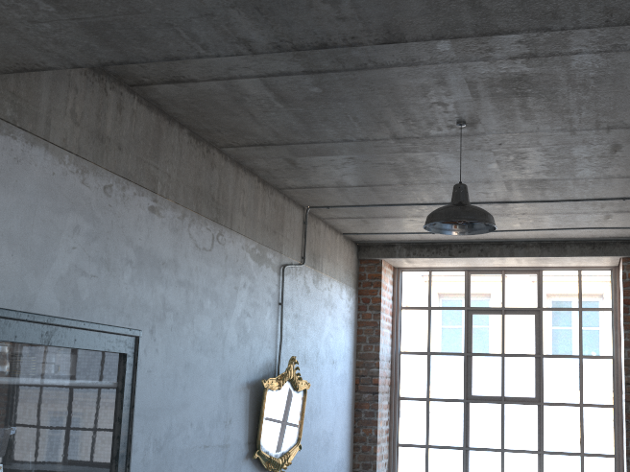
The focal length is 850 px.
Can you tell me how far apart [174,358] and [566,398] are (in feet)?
20.6

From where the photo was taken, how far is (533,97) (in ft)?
17.5

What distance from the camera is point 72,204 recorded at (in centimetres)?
489

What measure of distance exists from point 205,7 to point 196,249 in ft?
11.0

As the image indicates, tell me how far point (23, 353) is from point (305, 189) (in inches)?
187

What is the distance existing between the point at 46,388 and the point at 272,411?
411cm

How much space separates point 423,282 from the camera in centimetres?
1142

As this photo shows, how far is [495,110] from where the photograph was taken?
5.63 meters

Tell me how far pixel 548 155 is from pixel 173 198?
2.91 m

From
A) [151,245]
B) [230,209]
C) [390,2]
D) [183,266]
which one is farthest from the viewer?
[230,209]

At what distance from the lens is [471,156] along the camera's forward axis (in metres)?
6.74

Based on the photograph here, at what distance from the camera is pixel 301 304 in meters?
8.69

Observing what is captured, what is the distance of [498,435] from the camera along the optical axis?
35.3ft

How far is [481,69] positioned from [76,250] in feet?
8.39

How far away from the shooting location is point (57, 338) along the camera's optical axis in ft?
12.2

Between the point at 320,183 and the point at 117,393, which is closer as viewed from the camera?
the point at 117,393

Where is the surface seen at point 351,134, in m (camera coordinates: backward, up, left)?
(-6.30, 0.75, -0.27)

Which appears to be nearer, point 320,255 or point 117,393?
point 117,393

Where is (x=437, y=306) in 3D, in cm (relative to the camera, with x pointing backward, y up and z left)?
(-1130, -94, -163)

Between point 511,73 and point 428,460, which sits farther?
point 428,460

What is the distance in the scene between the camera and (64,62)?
3.85m

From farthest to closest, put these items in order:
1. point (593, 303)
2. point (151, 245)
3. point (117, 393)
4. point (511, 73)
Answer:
point (593, 303) → point (151, 245) → point (511, 73) → point (117, 393)

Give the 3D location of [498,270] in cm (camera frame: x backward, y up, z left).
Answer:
(-1111, -45, -242)
